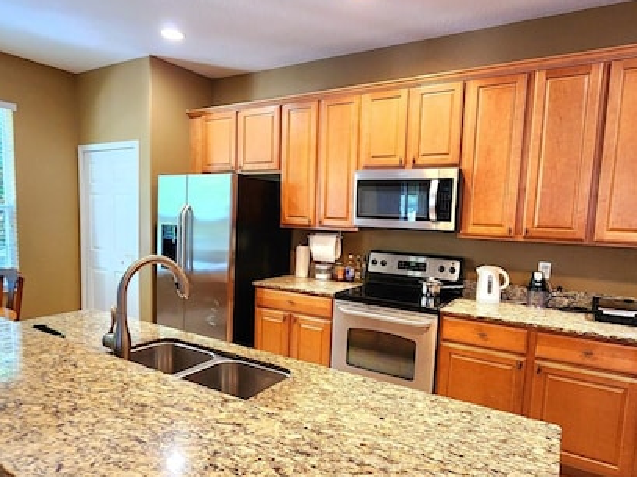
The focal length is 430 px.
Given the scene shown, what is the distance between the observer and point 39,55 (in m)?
3.87

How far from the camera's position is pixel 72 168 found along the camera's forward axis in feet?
14.2

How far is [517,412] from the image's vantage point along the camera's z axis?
2.37m

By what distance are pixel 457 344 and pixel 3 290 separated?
3459 mm

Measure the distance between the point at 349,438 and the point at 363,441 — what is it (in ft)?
0.11

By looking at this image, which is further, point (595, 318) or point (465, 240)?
point (465, 240)

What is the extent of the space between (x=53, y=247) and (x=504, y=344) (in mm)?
4102

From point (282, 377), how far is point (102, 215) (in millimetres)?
3469

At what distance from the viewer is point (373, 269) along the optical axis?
3379mm

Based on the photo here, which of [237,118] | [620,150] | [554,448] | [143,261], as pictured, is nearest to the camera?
[554,448]

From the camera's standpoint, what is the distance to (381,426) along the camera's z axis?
3.39 feet

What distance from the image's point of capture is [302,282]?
3434 mm

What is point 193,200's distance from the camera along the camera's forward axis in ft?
11.3

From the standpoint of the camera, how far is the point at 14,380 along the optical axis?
1.15 m

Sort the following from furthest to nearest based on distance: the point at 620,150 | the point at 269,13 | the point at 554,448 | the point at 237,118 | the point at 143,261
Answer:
the point at 237,118 > the point at 269,13 > the point at 620,150 > the point at 143,261 > the point at 554,448

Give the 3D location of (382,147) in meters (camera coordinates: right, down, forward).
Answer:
(0.46, -0.64, 3.12)

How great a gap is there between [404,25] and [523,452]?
111 inches

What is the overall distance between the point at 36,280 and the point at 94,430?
12.8ft

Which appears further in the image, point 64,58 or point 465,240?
point 64,58

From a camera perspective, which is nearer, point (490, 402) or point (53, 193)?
point (490, 402)

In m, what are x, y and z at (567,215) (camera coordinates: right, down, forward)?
(1.46, -0.13, 2.52)

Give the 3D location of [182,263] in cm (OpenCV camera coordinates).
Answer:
(-111, 21, 354)

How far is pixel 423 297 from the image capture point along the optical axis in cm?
286
